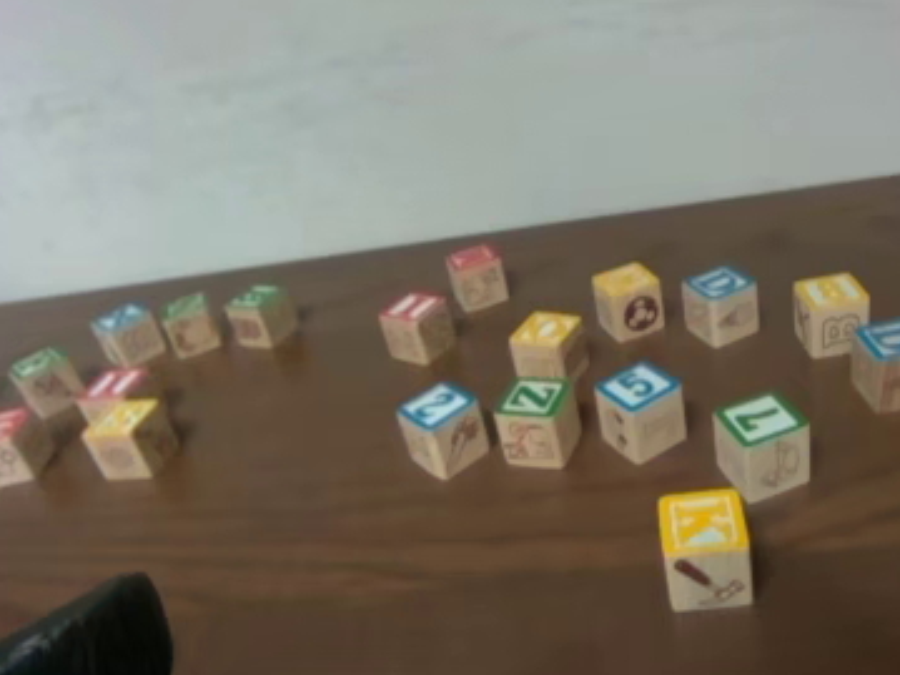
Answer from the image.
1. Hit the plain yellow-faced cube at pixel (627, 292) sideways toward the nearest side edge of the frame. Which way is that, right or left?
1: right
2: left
1
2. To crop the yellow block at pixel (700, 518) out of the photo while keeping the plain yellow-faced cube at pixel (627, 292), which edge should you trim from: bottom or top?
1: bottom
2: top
1
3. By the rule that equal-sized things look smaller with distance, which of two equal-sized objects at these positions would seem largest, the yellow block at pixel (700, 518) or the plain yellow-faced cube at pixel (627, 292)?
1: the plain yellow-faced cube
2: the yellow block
2
